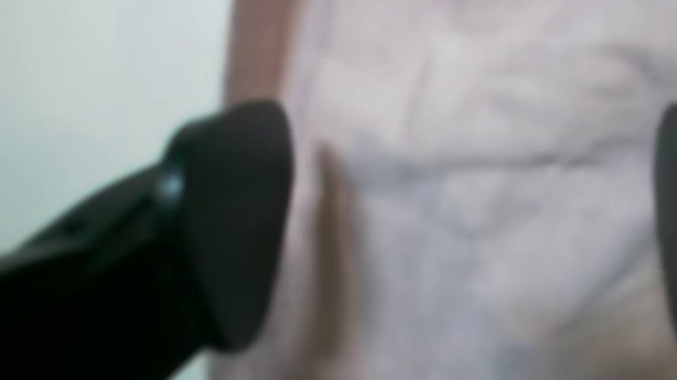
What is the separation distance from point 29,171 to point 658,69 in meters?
0.16

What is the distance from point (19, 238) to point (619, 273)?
6.21 inches

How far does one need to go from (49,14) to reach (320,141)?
2.84 inches

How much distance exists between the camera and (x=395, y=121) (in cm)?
14.3

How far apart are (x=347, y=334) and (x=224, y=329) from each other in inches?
2.95

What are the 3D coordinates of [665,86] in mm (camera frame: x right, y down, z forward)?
(74, -24, 124)

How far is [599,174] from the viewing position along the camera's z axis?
0.434ft

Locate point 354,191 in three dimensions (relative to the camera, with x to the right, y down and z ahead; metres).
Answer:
(0.005, 0.000, 0.151)

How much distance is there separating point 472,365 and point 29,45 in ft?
0.44

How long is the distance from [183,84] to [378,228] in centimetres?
5.9

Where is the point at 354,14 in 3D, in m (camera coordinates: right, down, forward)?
(0.004, -0.041, 0.143)

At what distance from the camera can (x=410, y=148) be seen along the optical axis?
14.2 centimetres

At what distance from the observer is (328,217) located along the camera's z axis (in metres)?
0.16

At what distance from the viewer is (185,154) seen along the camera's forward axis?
82mm

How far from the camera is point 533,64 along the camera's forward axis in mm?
131

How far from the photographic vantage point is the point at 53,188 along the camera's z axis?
0.578 feet

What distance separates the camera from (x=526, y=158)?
0.14m

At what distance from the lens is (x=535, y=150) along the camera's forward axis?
135 mm
